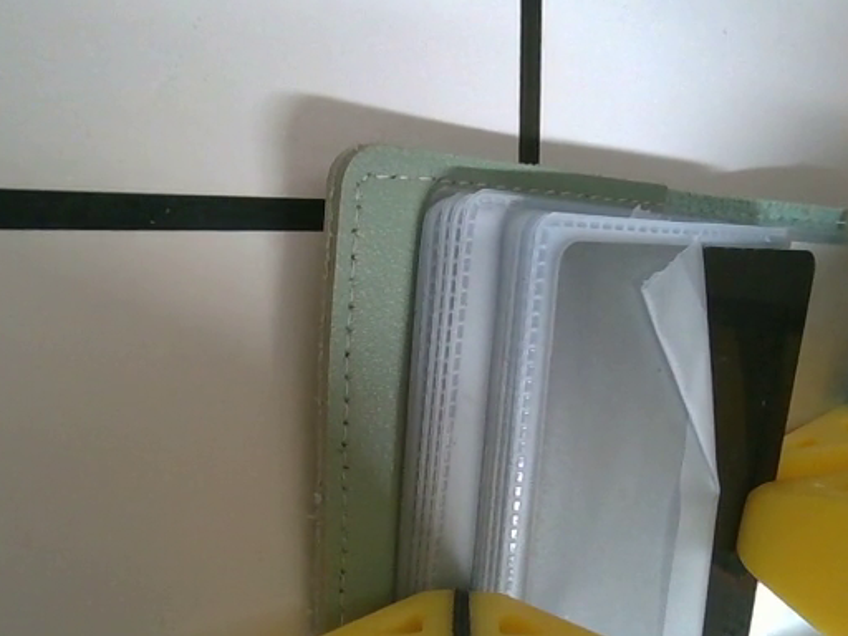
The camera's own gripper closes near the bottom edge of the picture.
Query: Measure the sideways offset of the whitish sheet near (x=679, y=381) from the jaws. Give it in mm. Positive means left.
Result: -32
Query: In image space from the wrist cam, does the gripper go up or down toward the dark credit card near (x=757, y=365)?
Result: up
Query: How far must you still advance to be level with the dark credit card near (x=757, y=365)? Give it in mm.
Result: 27
Query: Tell me the sideways offset of the dark credit card near (x=757, y=365) relative to the end effector. Give it in mm. Positive means left.
Result: -47
Query: Looking through the gripper camera, what's the vertical distance between the gripper's aim line and the whitish sheet near (x=679, y=381)? Give it in mm. Use signs: + is up.
Result: +30
Query: What advance is still needed to bring the fingertips level with the whitish sheet near (x=679, y=381)? Give it in mm.
Result: 18
